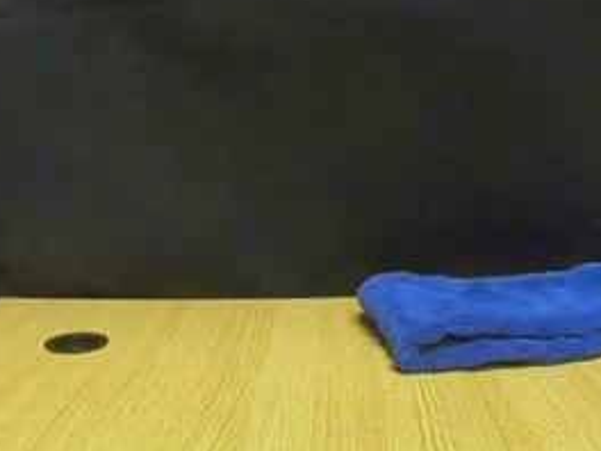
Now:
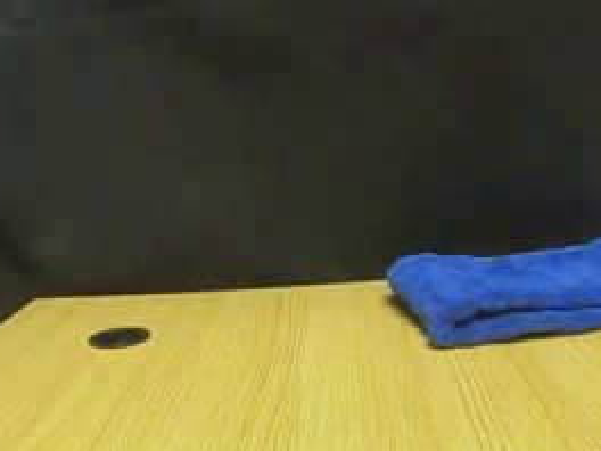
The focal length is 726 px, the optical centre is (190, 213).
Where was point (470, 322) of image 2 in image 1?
[437, 346]
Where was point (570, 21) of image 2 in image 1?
[563, 36]
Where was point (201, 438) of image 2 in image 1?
out of view
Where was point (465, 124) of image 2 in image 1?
[447, 138]
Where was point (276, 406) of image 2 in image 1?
[223, 424]
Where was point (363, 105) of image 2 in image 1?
[341, 115]
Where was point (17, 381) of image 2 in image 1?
out of view
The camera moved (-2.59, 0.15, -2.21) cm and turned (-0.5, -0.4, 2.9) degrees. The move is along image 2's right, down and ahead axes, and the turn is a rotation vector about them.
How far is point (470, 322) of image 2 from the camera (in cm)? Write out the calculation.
Same point in image 1: (437, 346)
Lens distortion: too large to triangulate
Depth by eye ≈ 55.0 cm
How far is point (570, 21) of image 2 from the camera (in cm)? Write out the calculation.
Same point in image 1: (563, 36)
Lens distortion: too large to triangulate
Depth by eye ≈ 60.2 cm
